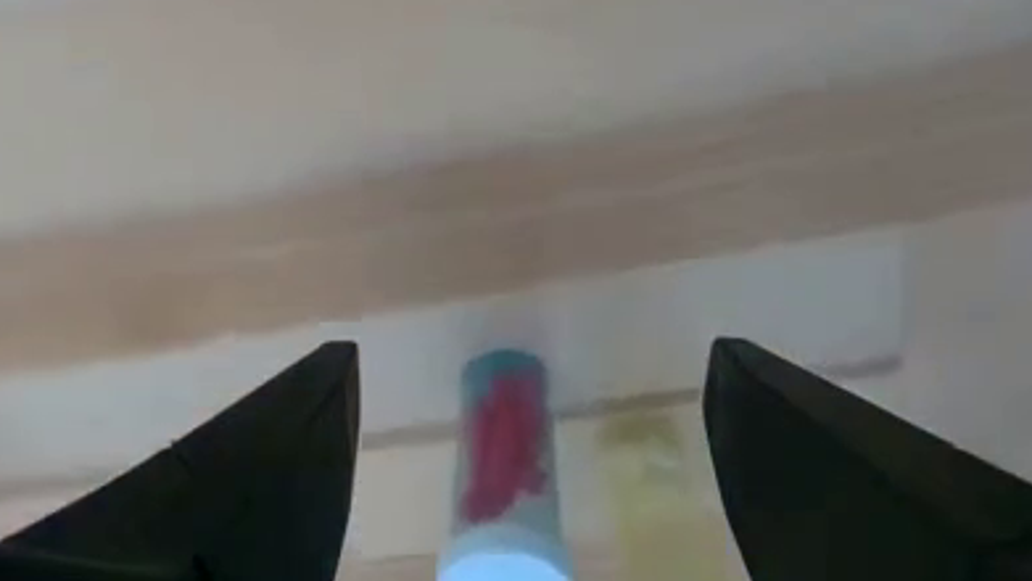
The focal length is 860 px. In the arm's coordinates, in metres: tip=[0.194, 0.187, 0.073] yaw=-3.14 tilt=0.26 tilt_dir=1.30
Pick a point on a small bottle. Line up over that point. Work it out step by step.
Small bottle: at (502, 571)
Spot straight below the gripper: (534, 102)
Offset right in the image ≈ -0.002 m
Offset up in the image ≈ -0.070 m
Image right, in the arm's axes = (cos(yaw), sin(yaw)) = (cos(-3.14), sin(-3.14)) = (-1.000, -0.002)
Image up, in the arm's axes = (-sin(yaw), cos(yaw)) = (0.002, -1.000)
Move = offset right × image right + offset up × image up = -0.002 × (-1.000, -0.002) + (-0.070) × (0.002, -1.000) = (0.002, 0.070) m
Goal = tip + move = (0.194, 0.187) + (0.002, 0.070) = (0.196, 0.257) m
Distance to move = √(0.002² + 0.070²) = 0.070 m
Lined up before moving (within 0.02 m)? 0.070 ≥ 0.02, so no
